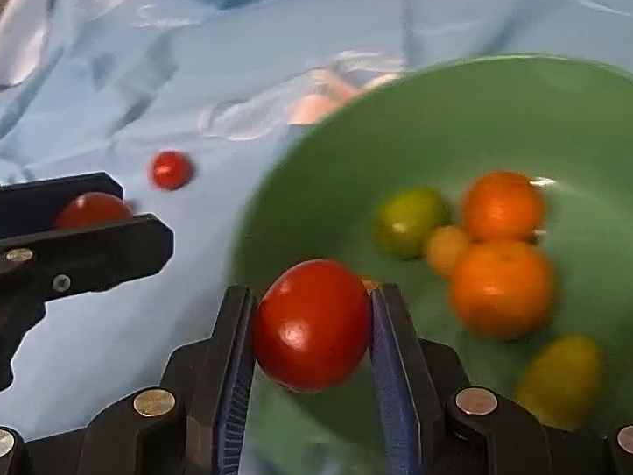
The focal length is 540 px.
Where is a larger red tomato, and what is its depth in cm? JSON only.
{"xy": [312, 329], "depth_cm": 10.6}
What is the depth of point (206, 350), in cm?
9.6
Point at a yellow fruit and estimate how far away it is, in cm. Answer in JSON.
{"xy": [560, 388], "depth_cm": 16.7}
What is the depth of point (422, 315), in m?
0.246
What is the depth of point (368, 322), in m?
0.112
